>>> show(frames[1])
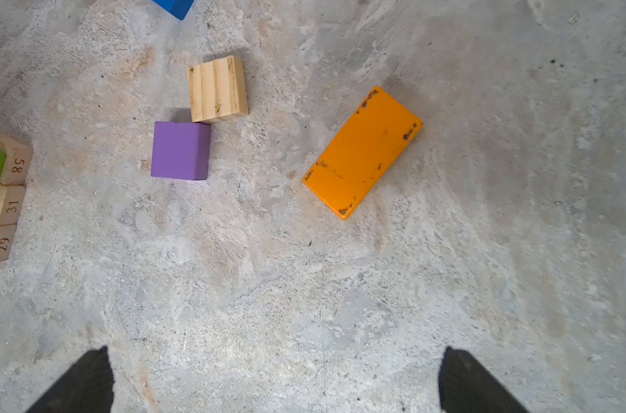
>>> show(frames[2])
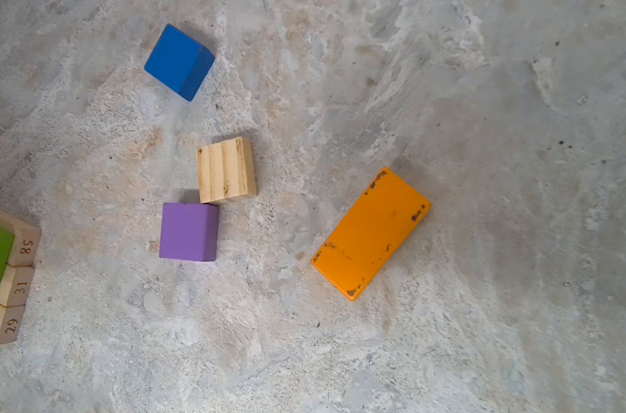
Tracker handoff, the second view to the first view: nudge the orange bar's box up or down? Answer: up
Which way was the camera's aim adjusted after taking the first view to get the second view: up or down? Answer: up
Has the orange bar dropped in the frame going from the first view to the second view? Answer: yes
